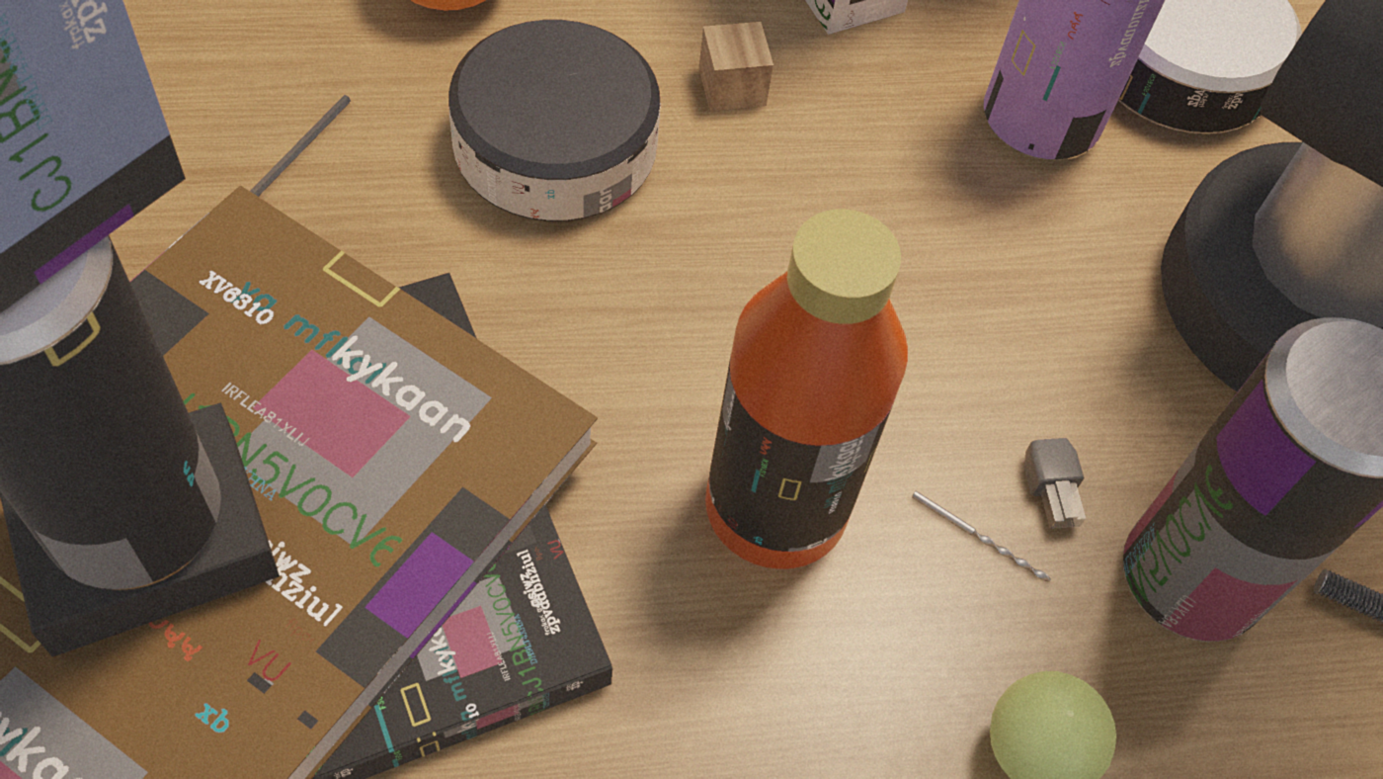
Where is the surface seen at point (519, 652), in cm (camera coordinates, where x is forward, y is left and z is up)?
(47.5, 5.7, -8.6)

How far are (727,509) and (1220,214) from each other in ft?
0.776

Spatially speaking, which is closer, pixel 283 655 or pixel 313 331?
pixel 283 655

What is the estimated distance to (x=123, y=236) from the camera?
0.568 m

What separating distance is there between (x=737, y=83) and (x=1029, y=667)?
27.0cm

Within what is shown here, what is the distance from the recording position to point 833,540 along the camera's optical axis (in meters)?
0.511

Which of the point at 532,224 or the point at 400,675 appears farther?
the point at 532,224

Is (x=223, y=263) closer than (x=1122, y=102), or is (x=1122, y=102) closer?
(x=223, y=263)

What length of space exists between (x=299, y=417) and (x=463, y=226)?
125mm

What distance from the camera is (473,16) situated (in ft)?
2.109

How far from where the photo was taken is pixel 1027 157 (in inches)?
24.57

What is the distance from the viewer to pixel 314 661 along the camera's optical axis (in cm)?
44.8

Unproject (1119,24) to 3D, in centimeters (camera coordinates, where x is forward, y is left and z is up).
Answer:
(55.1, -16.3, 13.9)

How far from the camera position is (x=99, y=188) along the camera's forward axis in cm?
32.4

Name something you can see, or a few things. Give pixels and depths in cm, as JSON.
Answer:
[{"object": "cube", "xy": [735, 65], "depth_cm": 60.5}]

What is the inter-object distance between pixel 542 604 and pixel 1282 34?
0.405 m

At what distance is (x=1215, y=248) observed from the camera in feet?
1.840

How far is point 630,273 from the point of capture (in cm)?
57.7
